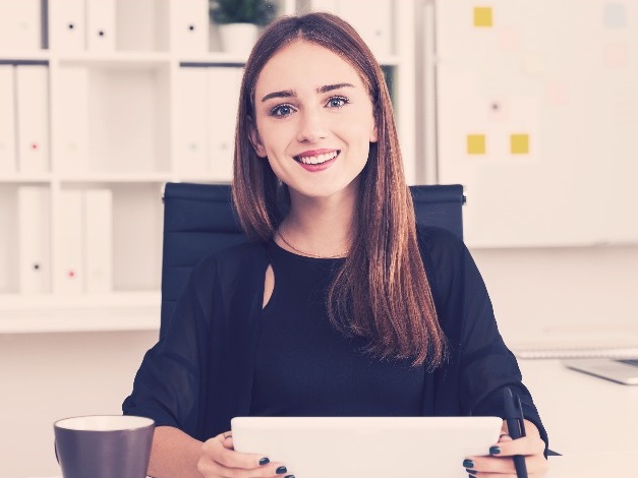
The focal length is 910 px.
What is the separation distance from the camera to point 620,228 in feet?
10.2

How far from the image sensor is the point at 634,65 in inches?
122

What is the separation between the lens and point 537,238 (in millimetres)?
3079

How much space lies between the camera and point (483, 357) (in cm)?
130

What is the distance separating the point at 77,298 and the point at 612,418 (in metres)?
1.74

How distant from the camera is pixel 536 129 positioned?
3051mm

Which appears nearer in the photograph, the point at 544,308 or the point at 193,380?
the point at 193,380

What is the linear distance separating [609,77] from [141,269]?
170 cm

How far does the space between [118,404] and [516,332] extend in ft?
4.50

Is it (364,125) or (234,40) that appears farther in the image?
(234,40)

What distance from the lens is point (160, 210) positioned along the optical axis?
2.97m

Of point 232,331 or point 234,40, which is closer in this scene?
point 232,331

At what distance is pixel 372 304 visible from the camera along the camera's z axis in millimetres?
1294

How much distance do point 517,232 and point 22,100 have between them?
164cm

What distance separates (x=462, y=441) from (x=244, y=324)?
0.54m

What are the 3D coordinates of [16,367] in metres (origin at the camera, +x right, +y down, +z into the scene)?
(-0.98, 0.42, 2.92)

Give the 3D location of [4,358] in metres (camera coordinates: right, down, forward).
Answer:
(-1.01, 0.39, 2.91)

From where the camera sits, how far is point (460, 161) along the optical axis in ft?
9.87

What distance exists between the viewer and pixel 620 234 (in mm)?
3108

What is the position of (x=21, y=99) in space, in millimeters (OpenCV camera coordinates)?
(-868, -409, 2633)

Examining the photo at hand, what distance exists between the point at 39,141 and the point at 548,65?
167cm
